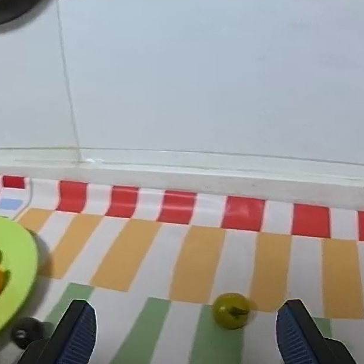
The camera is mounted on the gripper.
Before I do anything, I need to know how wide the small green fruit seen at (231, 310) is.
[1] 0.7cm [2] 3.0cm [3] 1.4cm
[2] 3.0cm
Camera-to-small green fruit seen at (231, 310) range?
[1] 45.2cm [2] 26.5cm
[2] 26.5cm
